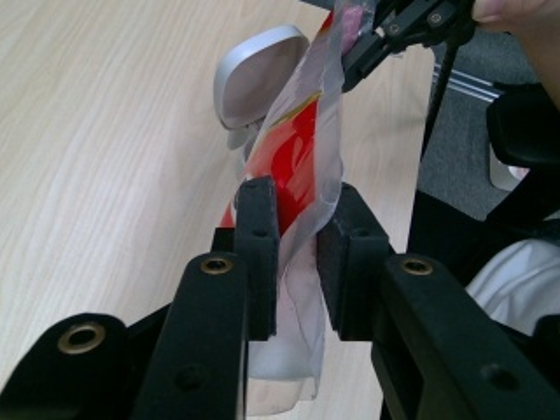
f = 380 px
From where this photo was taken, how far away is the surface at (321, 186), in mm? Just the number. 99
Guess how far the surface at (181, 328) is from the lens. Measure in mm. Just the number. 60
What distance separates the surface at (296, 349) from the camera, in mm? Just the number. 127
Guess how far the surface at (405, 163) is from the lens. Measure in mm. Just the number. 434
